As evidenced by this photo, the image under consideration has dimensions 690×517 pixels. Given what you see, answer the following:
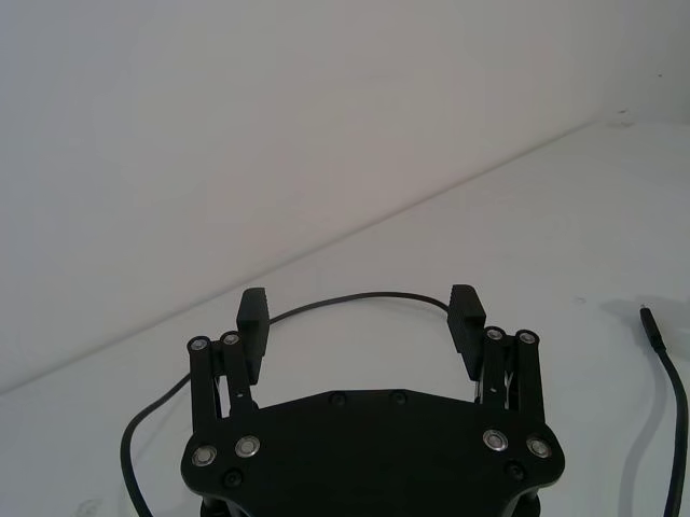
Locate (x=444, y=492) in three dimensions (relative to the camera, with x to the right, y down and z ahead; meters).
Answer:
(0.021, 0.049, 0.089)

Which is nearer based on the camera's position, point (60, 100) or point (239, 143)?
point (60, 100)

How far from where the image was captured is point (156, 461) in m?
0.306

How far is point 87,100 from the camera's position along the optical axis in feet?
1.124

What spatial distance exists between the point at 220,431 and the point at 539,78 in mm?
691

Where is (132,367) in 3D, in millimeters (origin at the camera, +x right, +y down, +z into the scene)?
(-207, 105, 412)

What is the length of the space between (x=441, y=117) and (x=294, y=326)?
1.112 feet

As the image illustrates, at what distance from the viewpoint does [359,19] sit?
1.459 feet

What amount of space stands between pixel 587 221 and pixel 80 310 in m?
0.528

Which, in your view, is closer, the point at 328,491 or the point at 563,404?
the point at 328,491

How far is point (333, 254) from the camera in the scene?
0.499 meters

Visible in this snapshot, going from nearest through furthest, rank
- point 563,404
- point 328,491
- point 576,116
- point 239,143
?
point 328,491, point 563,404, point 239,143, point 576,116

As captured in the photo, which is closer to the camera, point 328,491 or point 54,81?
point 328,491

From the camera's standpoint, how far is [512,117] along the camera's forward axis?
0.631 meters

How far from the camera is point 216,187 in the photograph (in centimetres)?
42.5

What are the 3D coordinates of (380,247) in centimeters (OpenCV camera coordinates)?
(4.2, -1.5, 50.1)

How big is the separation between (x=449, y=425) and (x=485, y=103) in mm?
578

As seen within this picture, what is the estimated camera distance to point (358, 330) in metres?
0.386

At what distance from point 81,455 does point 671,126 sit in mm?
891

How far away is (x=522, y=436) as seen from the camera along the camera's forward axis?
101 mm

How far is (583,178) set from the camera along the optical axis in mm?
559

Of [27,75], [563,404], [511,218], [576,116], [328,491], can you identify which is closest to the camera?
[328,491]

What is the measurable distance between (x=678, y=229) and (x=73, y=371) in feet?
2.005
